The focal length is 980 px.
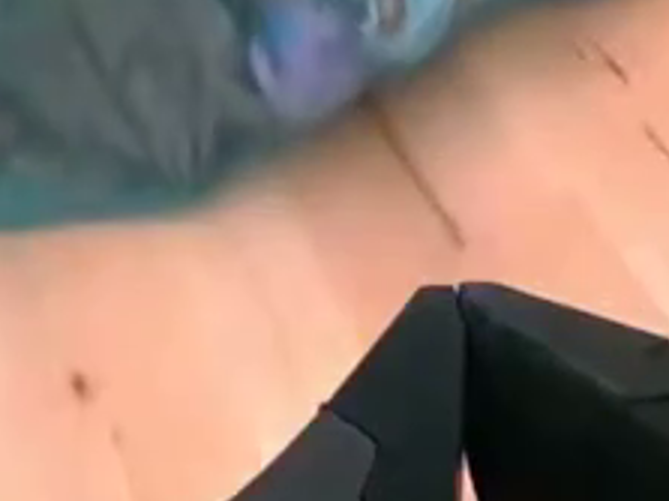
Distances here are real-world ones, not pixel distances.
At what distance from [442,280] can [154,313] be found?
0.104m

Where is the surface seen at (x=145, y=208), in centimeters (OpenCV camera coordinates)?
(-7.0, -1.6, 36.1)

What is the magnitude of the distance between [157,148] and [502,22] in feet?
0.447

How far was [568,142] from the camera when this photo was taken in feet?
1.088

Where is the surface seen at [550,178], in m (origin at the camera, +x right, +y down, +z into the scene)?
(0.074, -0.025, 0.328)

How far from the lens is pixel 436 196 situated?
1.109 ft

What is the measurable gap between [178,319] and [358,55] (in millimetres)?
113

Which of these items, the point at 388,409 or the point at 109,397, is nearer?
the point at 388,409

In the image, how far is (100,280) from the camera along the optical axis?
0.363 meters

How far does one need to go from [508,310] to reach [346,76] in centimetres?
23.3

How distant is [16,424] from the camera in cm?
35.0

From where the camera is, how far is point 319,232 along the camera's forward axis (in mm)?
346

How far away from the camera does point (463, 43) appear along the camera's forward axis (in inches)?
14.11

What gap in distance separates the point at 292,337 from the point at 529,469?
0.265 meters

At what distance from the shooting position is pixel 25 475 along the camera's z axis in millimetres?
341

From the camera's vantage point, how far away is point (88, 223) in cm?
37.4

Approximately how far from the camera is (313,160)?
1.172 feet

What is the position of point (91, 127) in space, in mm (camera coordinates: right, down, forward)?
(-82, -42, 328)

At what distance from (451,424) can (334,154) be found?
0.939ft
